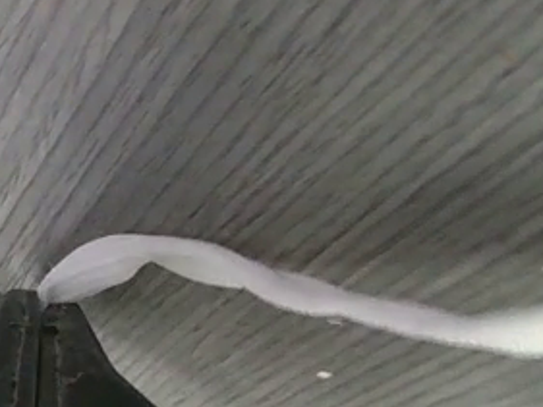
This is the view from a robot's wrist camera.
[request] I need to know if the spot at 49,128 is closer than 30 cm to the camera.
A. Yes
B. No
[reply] A. Yes
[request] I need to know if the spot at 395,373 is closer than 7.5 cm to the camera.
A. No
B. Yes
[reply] A. No
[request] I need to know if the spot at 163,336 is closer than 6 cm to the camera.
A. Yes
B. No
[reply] B. No
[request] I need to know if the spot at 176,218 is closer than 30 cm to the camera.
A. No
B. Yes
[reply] B. Yes
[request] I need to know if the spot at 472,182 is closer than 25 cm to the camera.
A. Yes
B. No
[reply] A. Yes
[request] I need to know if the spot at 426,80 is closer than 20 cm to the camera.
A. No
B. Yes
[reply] B. Yes
